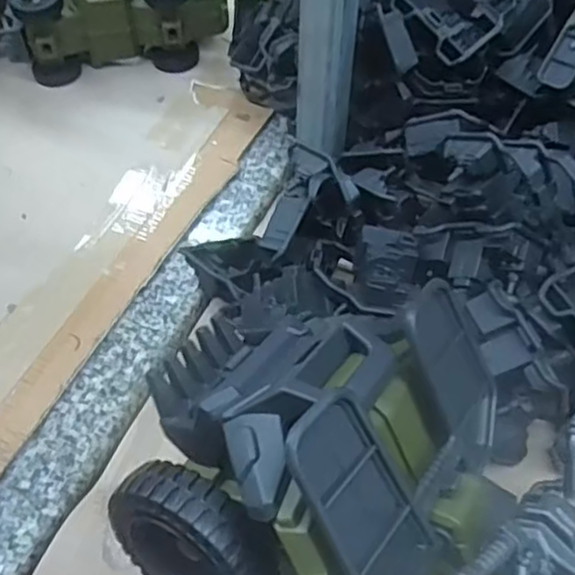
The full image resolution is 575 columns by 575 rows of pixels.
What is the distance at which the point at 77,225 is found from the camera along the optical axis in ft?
1.679

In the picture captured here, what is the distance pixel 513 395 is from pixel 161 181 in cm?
32.1

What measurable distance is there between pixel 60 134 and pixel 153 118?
0.082m

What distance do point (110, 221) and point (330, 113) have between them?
18.3cm

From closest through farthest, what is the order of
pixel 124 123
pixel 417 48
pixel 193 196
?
pixel 417 48 < pixel 193 196 < pixel 124 123

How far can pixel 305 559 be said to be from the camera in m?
0.132

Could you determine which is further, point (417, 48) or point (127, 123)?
point (127, 123)

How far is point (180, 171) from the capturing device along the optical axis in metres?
0.556

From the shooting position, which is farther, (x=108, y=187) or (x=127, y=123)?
(x=127, y=123)

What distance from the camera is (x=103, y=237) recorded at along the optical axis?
505 mm

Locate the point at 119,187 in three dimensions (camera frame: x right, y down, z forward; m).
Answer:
(-0.134, -0.080, 0.541)

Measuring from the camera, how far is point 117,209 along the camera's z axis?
526 millimetres

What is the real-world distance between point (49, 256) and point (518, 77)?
36.6 centimetres

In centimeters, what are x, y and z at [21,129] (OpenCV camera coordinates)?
(-23.2, -13.8, 58.6)

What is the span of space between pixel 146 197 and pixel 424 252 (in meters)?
0.234

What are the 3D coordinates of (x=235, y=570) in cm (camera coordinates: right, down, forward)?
(-1.1, 6.1, 14.3)

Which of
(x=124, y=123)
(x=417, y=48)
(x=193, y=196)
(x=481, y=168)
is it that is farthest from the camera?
(x=124, y=123)

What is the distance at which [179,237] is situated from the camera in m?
0.513

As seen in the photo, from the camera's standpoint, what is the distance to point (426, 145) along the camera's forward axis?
0.470 metres

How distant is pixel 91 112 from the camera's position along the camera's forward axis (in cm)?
60.6

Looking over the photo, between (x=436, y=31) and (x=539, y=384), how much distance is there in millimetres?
262

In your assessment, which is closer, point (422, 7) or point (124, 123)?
point (422, 7)

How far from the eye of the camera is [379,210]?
460 millimetres
